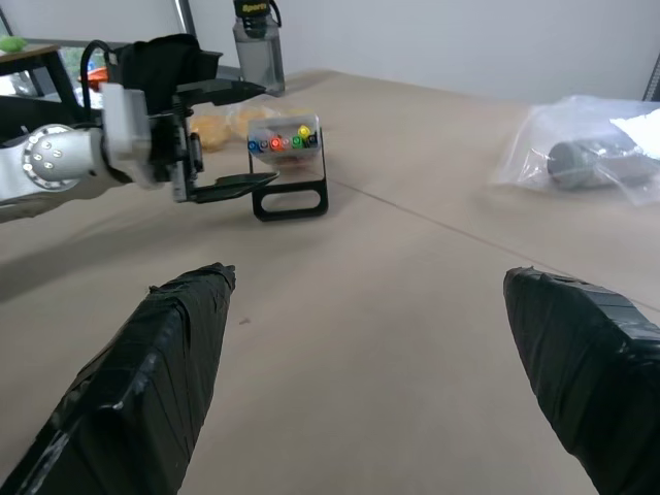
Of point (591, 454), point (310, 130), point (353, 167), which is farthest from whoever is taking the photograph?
point (353, 167)

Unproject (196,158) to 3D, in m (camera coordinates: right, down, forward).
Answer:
(-0.116, -0.079, 0.358)

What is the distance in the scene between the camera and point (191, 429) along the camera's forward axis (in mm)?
74

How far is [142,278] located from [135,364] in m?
0.33

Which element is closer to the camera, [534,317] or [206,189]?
[534,317]

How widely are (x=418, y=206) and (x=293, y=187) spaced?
130 millimetres

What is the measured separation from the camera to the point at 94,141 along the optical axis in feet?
1.07

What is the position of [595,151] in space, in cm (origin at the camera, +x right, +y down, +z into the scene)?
(26.7, -9.6, 40.0)

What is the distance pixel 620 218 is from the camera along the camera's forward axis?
37.6 cm

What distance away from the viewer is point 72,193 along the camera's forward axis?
0.34m

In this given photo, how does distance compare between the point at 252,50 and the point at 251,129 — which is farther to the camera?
the point at 252,50

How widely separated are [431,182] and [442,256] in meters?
0.14

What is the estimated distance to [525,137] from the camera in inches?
18.00

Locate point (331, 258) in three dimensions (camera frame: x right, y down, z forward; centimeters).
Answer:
(0.4, 0.9, 36.3)

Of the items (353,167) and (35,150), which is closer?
(35,150)

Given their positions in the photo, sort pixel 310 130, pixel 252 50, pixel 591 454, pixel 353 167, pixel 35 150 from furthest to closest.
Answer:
1. pixel 252 50
2. pixel 353 167
3. pixel 310 130
4. pixel 35 150
5. pixel 591 454

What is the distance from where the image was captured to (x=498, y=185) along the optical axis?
17.56 inches

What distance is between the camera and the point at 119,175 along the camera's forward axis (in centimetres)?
34.7

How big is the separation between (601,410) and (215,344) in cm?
7.4

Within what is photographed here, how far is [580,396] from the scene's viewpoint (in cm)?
7.0

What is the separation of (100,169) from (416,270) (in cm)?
27.7

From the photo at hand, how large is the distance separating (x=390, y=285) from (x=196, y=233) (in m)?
0.21

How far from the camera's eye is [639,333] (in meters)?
0.06
